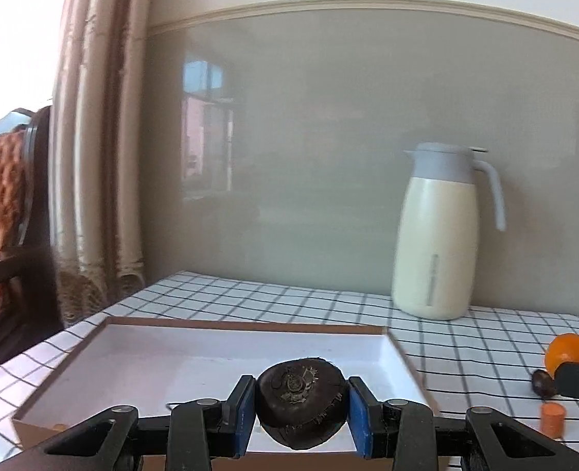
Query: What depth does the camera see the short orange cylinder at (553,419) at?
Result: 0.263 m.
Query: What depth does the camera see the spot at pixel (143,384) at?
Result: 0.353 m.
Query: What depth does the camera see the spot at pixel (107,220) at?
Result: 0.726 m.
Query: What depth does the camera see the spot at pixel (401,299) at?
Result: 0.589 m.
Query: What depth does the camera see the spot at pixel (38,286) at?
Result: 0.719 m.
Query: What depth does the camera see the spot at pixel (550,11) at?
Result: 0.531 m.
